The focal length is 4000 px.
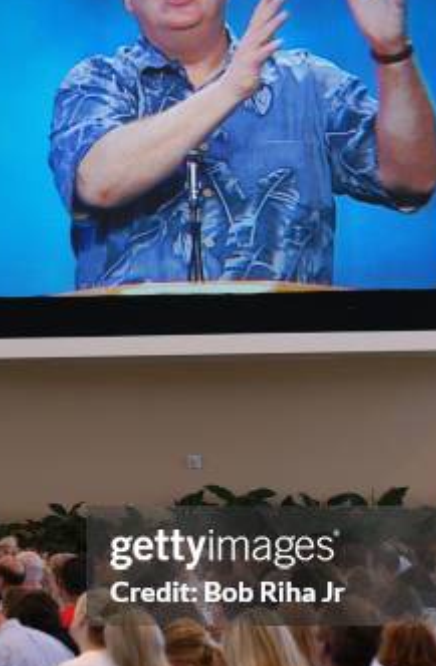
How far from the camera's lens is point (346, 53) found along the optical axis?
27.6m

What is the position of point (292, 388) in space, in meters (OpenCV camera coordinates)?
(0.56, 0.42, 30.33)

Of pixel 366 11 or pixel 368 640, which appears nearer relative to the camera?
pixel 368 640

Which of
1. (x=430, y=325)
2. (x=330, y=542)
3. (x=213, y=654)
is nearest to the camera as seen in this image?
(x=330, y=542)

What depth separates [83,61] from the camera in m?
27.9

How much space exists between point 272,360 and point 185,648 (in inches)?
718

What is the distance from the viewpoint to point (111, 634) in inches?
477

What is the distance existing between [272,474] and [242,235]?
3214mm

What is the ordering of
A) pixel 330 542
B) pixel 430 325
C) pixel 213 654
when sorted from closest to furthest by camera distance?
pixel 330 542 < pixel 213 654 < pixel 430 325

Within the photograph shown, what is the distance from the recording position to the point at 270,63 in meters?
27.8

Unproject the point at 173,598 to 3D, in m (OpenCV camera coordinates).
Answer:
(-0.11, 0.68, 10.14)

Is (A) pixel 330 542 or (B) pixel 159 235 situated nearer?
(A) pixel 330 542

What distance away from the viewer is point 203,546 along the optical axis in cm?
967

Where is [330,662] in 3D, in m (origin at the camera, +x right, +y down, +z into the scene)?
(0.29, 0.85, 10.30)

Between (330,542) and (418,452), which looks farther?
(418,452)

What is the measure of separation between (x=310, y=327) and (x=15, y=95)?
2.68 meters

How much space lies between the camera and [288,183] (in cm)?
2761

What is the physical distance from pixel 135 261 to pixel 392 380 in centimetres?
322

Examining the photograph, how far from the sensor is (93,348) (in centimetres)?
2775

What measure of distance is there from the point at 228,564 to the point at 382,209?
58.7ft

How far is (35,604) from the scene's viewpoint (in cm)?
1503

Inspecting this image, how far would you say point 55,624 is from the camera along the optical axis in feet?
49.6

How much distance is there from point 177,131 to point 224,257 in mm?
971
